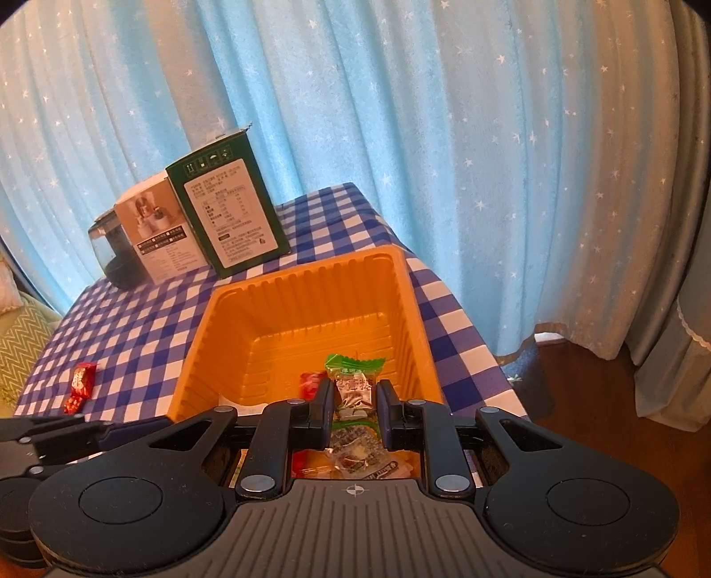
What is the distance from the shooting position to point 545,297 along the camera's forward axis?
38.54 inches

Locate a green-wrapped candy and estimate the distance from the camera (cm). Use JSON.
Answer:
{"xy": [353, 377], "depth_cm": 13.9}

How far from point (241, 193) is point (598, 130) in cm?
86.0

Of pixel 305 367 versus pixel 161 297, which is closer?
pixel 305 367

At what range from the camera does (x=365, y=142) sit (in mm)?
695

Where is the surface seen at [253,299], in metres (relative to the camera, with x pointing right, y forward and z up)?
(-0.110, 0.357, 0.008)

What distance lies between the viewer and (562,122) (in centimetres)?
59.7

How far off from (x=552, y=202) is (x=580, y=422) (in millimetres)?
708

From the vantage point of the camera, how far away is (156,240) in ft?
1.723

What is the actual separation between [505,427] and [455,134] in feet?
2.374

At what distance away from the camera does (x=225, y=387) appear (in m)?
0.303

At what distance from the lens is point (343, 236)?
1.669ft

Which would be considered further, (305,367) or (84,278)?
(84,278)

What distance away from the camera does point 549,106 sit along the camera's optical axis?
1.863ft

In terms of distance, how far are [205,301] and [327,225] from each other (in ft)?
0.779

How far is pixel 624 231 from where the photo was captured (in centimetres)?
71.3

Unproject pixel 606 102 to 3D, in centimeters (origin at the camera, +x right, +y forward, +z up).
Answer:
(63.9, 53.7, 51.8)

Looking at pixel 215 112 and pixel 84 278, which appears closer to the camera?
pixel 215 112
